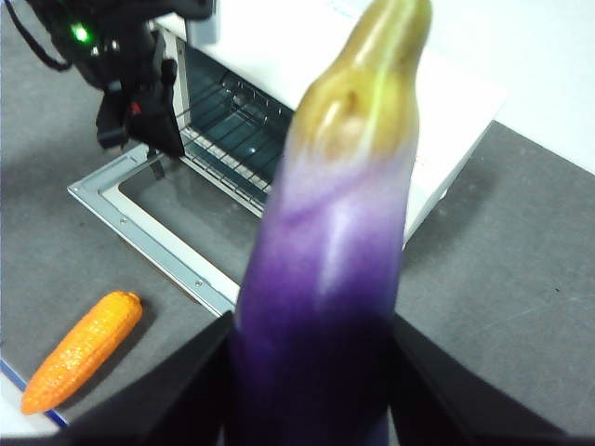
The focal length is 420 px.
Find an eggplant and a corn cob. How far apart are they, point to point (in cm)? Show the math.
Eggplant: pixel (338, 252), depth ≈ 8.6 cm
Corn cob: pixel (84, 349), depth ≈ 39.7 cm
Difference across the image ≈ 24.4 cm
Depth difference = 39.7 - 8.6 = 31.1 cm
Total distance = √(difference across the image² + depth difference²) = √(24.4² + 31.1²) = 39.5 cm
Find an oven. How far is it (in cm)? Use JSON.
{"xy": [453, 111], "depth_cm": 44.0}
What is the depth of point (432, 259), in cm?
58.1
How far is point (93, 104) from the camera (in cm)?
63.8
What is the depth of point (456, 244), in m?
0.602
